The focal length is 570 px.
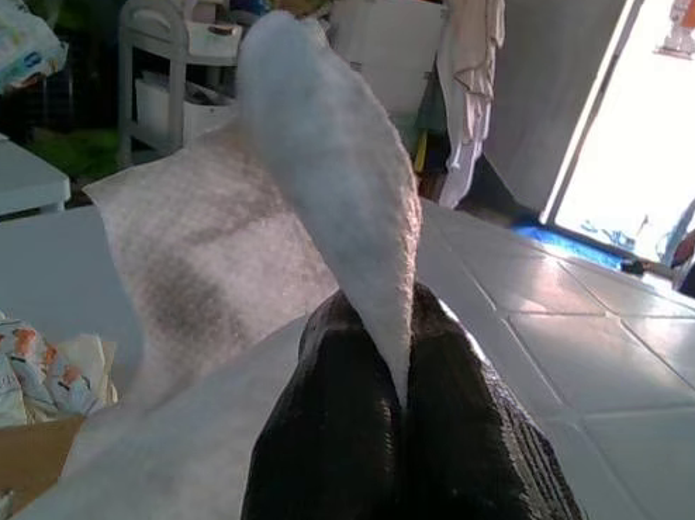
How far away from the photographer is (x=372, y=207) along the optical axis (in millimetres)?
72

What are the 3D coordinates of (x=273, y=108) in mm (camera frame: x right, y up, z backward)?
(-11, 21, -81)

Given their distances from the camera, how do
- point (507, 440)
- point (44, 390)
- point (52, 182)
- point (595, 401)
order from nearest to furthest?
point (507, 440)
point (44, 390)
point (595, 401)
point (52, 182)

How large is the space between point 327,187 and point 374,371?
0.03 metres

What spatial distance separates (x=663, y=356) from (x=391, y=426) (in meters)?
0.45

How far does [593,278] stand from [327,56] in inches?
21.43

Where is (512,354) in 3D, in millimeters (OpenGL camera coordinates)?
(115, -66, -403)

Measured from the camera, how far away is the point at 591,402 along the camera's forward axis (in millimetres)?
363

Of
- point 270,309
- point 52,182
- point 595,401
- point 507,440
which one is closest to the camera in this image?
point 507,440

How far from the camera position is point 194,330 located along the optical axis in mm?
128

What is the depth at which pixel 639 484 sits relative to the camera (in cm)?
29.8

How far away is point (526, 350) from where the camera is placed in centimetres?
41.0

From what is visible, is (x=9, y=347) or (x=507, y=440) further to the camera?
(x=9, y=347)

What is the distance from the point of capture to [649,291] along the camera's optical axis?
1.849ft

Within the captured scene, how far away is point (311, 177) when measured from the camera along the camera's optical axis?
7.5 cm

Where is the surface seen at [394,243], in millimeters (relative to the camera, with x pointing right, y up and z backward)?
(6, 2, -71)

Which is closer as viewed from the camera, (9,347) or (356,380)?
(356,380)

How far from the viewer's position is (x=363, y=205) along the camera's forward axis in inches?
2.83

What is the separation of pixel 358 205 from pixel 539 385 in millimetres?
335

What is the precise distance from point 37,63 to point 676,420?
5.264 ft

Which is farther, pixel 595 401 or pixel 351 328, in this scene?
pixel 595 401

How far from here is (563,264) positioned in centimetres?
58.6

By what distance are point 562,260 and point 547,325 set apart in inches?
6.34
